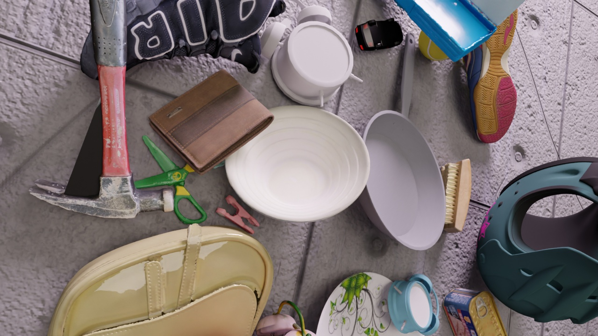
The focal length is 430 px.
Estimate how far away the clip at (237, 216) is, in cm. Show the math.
Opposite edges: (217, 207), (254, 232)
Physical size parallel to the image plane ≈ 5.6 cm
Apparent size = √((254 − 217)² + (232 − 207)²) = 45 px
Depth = focal length × physical size ÷ apparent size = 430 × 5.6 ÷ 45 = 53.5 cm
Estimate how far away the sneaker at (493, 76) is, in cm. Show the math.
Opposite edges: (498, 25), (496, 141)
Physical size parallel to the image plane ≈ 19.8 cm
Apparent size = √((498 − 496)² + (141 − 25)²) = 116 px
Depth = focal length × physical size ÷ apparent size = 430 × 19.8 ÷ 116 = 73.4 cm
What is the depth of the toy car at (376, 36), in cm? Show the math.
Opposite edges: (356, 37), (402, 31)
Physical size parallel to the image plane ≈ 7.1 cm
Apparent size = √((402 − 356)² + (37 − 31)²) = 46 px
Depth = focal length × physical size ÷ apparent size = 430 × 7.1 ÷ 46 = 66.4 cm
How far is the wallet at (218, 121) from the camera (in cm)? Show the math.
Opposite edges: (173, 149), (249, 91)
Physical size parallel to the image plane ≈ 11.7 cm
Apparent size = √((249 − 173)² + (149 − 91)²) = 96 px
Depth = focal length × physical size ÷ apparent size = 430 × 11.7 ÷ 96 = 52.4 cm
